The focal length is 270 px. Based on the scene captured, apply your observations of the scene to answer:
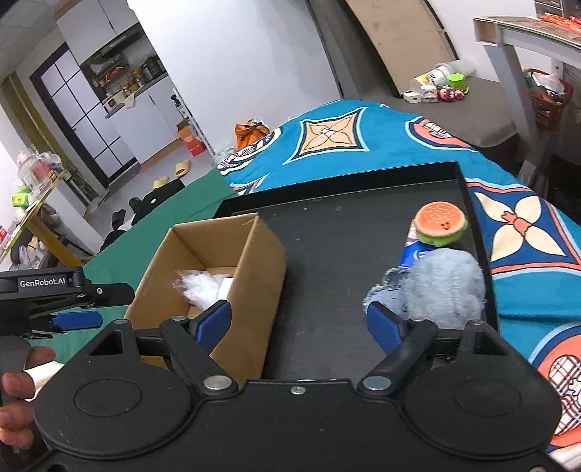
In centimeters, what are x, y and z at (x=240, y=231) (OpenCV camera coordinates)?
(-7.3, -0.9, 33.8)

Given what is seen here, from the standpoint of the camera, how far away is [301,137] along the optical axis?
2.064 feet

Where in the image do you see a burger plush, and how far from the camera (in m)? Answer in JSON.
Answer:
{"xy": [440, 220], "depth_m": 0.266}

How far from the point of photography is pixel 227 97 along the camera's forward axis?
1.414 meters

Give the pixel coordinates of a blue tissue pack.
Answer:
(414,255)

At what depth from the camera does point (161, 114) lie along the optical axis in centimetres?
226.5

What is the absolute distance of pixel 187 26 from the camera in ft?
3.457

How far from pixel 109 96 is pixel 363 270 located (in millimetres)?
3238

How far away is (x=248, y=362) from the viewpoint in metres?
0.249

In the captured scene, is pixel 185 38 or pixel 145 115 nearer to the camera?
pixel 185 38

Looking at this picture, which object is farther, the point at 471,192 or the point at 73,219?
the point at 73,219

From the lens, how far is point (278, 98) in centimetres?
153.3

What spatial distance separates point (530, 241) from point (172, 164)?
8.391ft

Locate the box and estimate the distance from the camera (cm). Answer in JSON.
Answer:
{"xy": [261, 250], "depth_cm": 30.0}

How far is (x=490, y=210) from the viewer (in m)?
0.303

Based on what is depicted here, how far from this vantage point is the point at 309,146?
1.938 feet

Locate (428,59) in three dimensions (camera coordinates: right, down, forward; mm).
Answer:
(430, -596, 675)

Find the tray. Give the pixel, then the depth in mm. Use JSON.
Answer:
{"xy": [345, 233], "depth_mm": 379}

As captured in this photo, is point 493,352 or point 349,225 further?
point 349,225

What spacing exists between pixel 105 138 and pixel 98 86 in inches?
26.38

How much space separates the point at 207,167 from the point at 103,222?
133.7 cm

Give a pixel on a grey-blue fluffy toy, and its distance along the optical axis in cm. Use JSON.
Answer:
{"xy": [443, 287], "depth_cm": 20.0}
